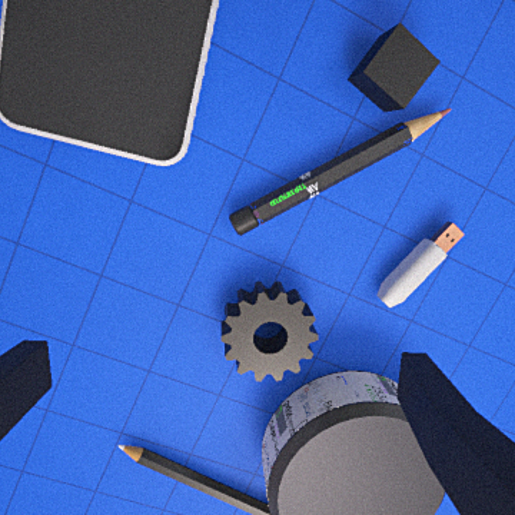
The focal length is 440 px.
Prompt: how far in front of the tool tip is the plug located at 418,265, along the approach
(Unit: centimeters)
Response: 8.1 centimeters

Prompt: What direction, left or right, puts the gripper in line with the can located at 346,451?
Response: Right

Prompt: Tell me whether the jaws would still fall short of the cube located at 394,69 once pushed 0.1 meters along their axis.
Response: No

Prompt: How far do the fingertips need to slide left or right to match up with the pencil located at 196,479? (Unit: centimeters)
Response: Left by 2.5 centimeters

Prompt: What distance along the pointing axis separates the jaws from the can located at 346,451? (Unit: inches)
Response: 2.1 inches

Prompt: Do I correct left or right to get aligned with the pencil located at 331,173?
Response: Right

